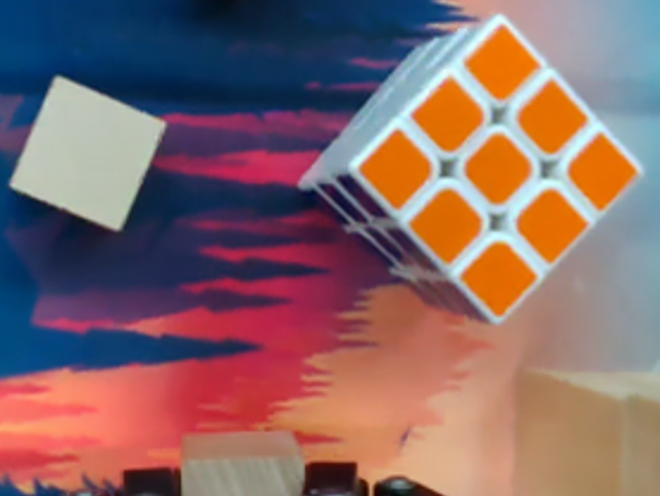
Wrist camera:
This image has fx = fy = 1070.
Which is it in the photo: is the puzzle cube located at (472, 170) to the left or to the right of the block located at (91, 141)?
Answer: right
Would the block located at (91, 141) be too wide to fit between fingers spread 7 centimeters apart?
Answer: no
